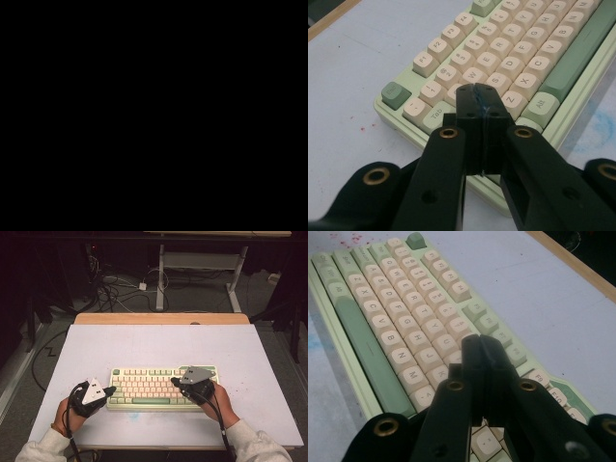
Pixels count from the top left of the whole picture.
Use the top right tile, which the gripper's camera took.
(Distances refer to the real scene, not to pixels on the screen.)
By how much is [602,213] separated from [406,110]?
135mm

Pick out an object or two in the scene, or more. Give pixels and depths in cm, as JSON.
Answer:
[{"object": "green Esc key", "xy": [394, 94], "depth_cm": 16.5}]

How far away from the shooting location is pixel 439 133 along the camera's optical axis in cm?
7.9

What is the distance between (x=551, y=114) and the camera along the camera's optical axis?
0.454 ft

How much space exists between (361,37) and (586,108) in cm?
29.9

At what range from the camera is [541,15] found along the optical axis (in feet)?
0.59

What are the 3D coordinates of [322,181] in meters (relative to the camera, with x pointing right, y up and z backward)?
(-0.124, -0.059, -0.185)

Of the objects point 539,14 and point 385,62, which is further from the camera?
point 385,62

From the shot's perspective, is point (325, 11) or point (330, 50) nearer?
point (330, 50)

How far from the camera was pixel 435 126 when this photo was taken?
0.15m

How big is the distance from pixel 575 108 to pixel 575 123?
1.9cm

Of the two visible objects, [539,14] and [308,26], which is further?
[308,26]

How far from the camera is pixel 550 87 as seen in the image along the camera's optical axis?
0.14 meters

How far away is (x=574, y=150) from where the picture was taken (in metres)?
0.14

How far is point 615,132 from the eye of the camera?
144 millimetres

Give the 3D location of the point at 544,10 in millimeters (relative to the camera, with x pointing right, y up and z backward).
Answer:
(75, 96, -189)

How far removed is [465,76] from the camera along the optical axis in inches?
6.46

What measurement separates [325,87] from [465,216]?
0.762 feet
